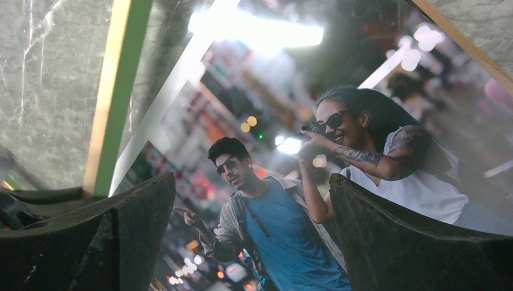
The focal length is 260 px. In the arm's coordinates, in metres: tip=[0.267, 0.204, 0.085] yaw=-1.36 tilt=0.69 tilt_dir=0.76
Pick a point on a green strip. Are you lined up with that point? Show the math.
Green strip: at (106, 156)
Spot straight below the gripper: (289, 144)
Error right in the image ≈ -0.162 m
Error up in the image ≈ -0.018 m
Image right, in the arm's axes = (cos(yaw), sin(yaw)) = (cos(-1.36), sin(-1.36)) = (0.209, -0.978)
Image up, in the arm's axes = (-sin(yaw), cos(yaw)) = (0.978, 0.209)
Move = error right × image right + error up × image up = -0.162 × (0.209, -0.978) + (-0.018) × (0.978, 0.209) = (-0.051, 0.155) m
New position = tip + move = (0.267, 0.204) + (-0.051, 0.155) = (0.216, 0.359) m
Length of the move = √((-0.051)² + 0.155²) = 0.163 m
Lined up (within 0.02 m)? 0.163 ≥ 0.02, so no
